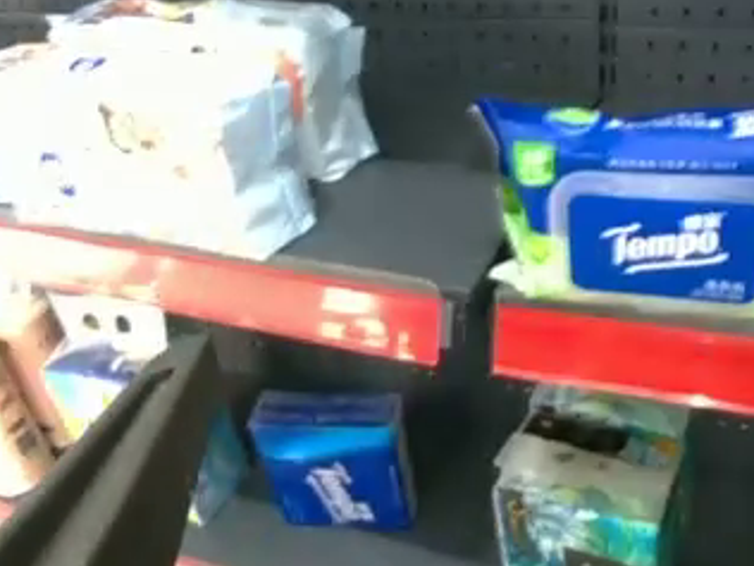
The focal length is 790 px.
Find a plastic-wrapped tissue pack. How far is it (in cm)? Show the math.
Position in the image: (134, 139)
Edges: (127, 233), (158, 49)
Size in the image = √((158 - 127)² + (233 - 49)²) = 187 px
Physical size ≈ 12.2 cm
Distance = focal length × physical size / size in the image = 790 × 12.2 / 187 = 51.5 cm
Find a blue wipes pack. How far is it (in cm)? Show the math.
Position in the image: (674, 208)
Edges: (697, 111), (697, 306)
Size in the image = 306 - 111 = 195 px
Physical size ≈ 9.6 cm
Distance = focal length × physical size / size in the image = 790 × 9.6 / 195 = 38.9 cm
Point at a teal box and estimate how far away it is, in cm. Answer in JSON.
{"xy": [590, 488], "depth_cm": 61.4}
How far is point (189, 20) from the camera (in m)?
0.562
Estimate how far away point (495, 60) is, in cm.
68.8
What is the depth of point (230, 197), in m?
0.481
